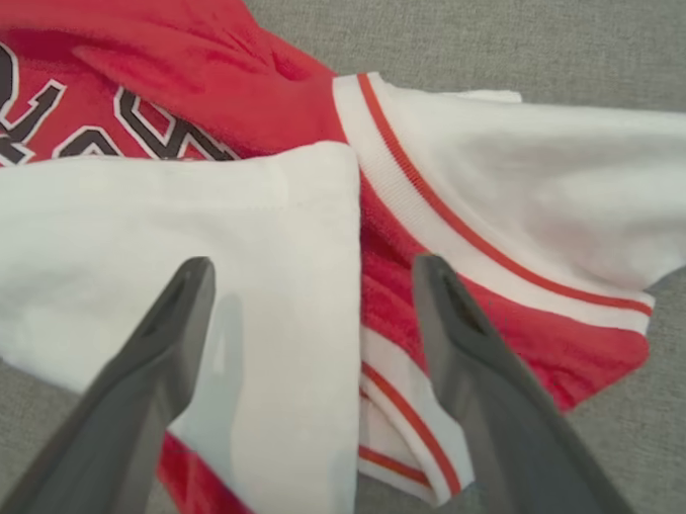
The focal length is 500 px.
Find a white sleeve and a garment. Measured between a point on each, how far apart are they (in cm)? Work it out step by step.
White sleeve: at (606, 189), depth ≈ 14.1 cm
Garment: at (45, 245), depth ≈ 13.6 cm
Offset in the image plane ≈ 15.8 cm
Depth offset = 14.1 - 13.6 = 0.5 cm
Total distance = √(offset in the image plane² + depth offset²) = √(15.8² + 0.5²) = 15.8 cm
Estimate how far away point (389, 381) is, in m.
0.152
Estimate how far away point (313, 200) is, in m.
0.137
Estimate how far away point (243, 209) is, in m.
0.136
